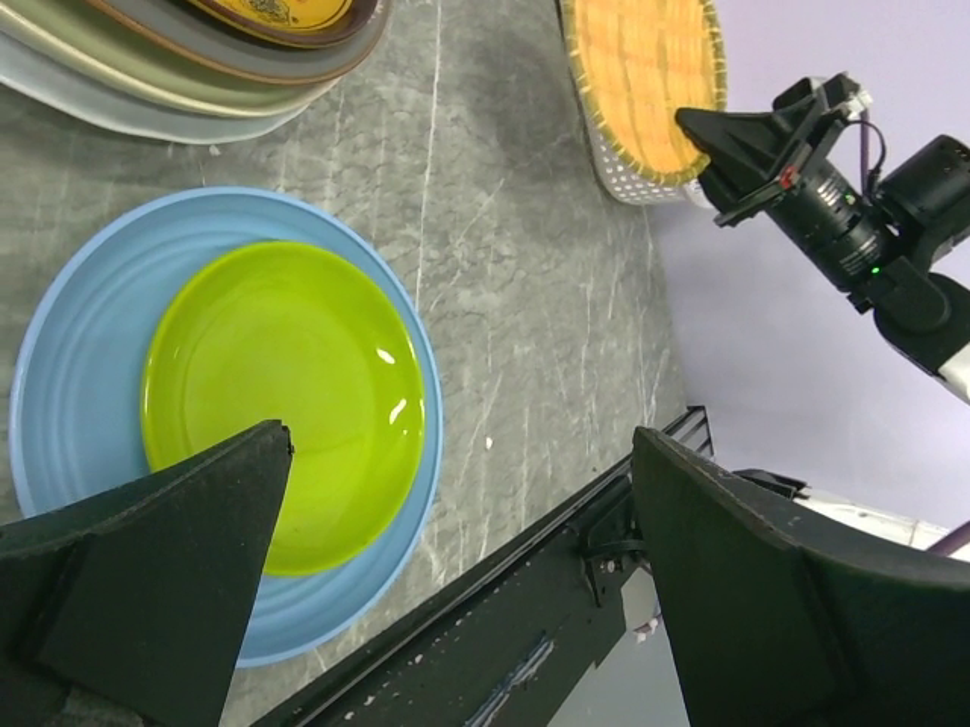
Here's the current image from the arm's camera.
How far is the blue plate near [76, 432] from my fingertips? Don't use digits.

six inches

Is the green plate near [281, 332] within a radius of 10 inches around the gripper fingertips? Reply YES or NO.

YES

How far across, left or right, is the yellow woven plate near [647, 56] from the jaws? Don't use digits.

five inches right

